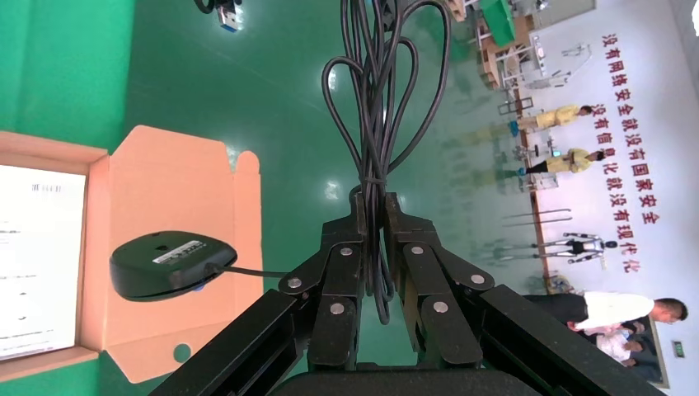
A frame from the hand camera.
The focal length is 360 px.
[INFO] pixel (92, 269) distance from viewpoint: 41.9 cm
[INFO] depth reading for the lid at (177, 206): 48.8 cm
[INFO] pixel (246, 233) z-depth: 57.0 cm
